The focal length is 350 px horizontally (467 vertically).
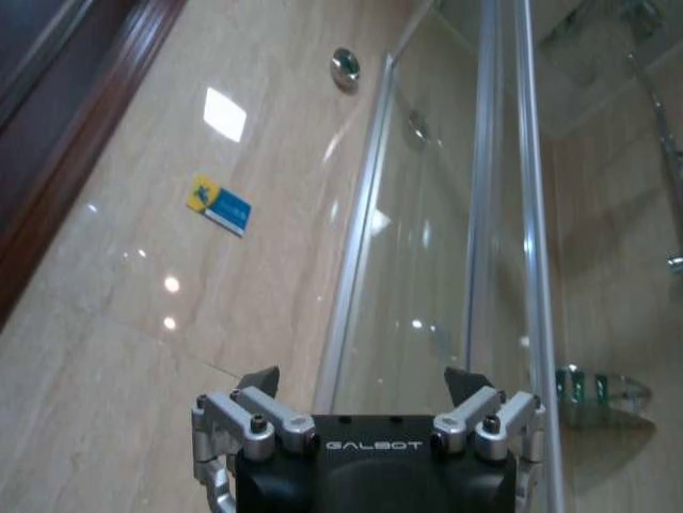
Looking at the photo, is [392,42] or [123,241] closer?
[123,241]

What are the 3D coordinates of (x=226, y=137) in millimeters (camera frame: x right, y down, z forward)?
(-264, -206, 756)

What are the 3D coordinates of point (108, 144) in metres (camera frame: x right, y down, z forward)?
(-0.444, -0.165, 0.640)

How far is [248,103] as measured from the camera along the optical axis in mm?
804

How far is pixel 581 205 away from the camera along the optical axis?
50.77 inches

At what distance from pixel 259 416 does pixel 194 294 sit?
568 mm

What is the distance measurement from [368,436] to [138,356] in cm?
57.5

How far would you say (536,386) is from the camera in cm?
36.5

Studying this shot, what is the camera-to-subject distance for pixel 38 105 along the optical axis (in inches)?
25.75

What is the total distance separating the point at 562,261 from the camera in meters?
1.28

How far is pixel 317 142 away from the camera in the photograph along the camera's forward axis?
871 millimetres

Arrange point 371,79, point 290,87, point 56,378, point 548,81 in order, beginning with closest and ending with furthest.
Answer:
point 56,378 < point 290,87 < point 371,79 < point 548,81

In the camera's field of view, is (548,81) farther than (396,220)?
Yes

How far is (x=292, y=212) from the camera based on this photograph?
30.94 inches

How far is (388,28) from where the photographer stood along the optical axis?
3.724 ft

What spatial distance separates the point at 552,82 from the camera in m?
1.32

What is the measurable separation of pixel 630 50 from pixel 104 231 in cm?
156.3

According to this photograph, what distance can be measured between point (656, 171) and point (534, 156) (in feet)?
3.09

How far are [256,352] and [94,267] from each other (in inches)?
11.53

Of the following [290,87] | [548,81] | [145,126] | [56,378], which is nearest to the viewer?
[56,378]

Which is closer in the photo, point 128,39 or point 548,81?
point 128,39

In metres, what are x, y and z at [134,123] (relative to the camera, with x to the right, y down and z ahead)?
(-0.415, -0.205, 0.674)

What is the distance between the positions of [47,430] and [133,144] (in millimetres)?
386
